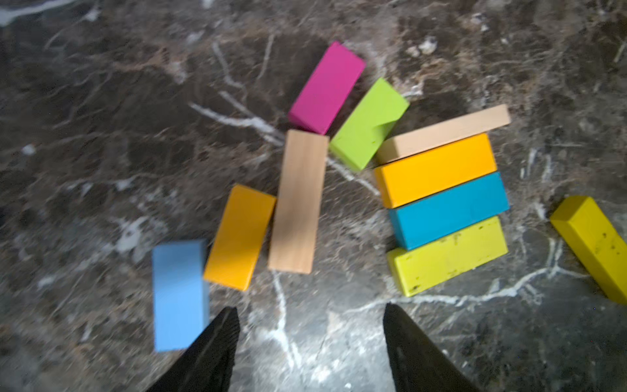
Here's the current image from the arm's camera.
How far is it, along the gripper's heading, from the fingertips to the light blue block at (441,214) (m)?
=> 0.075
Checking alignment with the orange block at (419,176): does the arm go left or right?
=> right
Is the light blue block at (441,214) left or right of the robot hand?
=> right
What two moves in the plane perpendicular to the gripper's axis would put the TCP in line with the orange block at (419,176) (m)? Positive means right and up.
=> [0.082, 0.024]
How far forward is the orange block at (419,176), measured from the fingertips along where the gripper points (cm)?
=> 8.6
